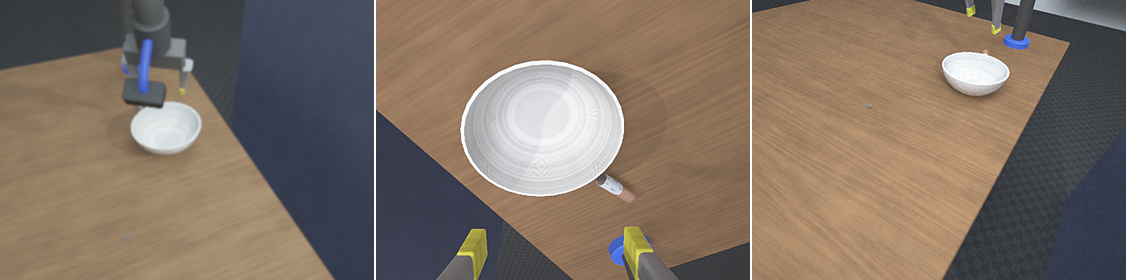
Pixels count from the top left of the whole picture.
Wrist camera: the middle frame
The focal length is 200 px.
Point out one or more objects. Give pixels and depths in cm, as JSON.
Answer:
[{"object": "bowl", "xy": [542, 128], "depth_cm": 26.5}, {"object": "battery", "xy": [615, 187], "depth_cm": 32.7}]

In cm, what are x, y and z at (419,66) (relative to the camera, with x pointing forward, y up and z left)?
(20.4, 7.9, 15.5)

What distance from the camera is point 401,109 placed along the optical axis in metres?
0.23

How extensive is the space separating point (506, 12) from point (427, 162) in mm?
675

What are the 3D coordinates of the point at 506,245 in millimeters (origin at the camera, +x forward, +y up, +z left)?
(1951, -967, 536)

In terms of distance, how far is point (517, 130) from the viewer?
0.855ft

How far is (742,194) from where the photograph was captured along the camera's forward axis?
1.352 ft

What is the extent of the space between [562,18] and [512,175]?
189 mm

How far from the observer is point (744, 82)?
0.880 ft

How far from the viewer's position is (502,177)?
0.808 feet

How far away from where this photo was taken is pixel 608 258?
1.628ft

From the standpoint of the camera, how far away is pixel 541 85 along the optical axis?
0.749 ft

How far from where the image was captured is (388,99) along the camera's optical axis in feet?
0.72
